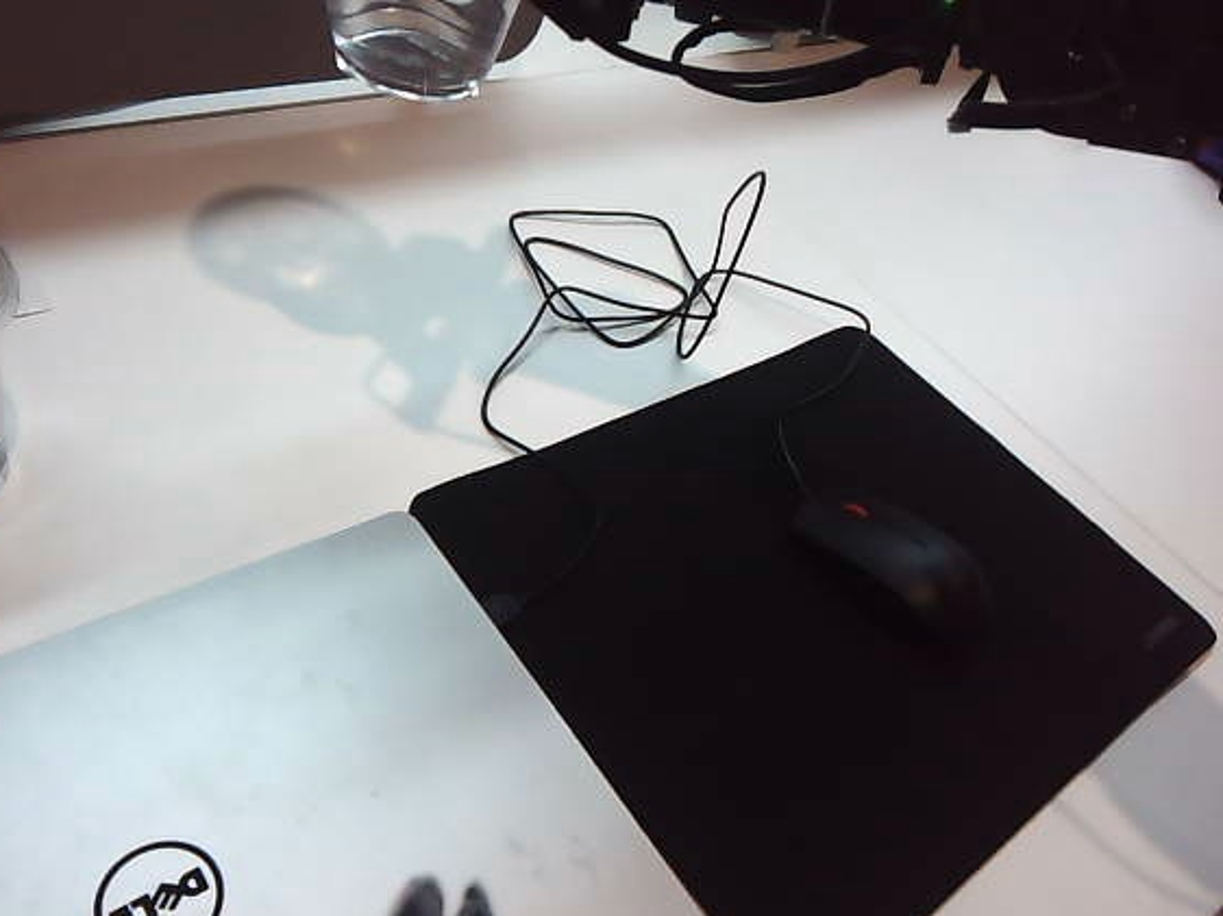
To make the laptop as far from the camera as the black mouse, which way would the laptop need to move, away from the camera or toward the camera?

Away from the camera

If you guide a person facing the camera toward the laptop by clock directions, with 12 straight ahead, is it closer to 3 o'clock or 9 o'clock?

3 o'clock

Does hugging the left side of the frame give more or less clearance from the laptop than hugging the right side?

Less

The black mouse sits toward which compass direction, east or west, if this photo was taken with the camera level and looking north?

East

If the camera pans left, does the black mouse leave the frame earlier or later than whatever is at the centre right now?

Earlier

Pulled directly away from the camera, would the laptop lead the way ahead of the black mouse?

No

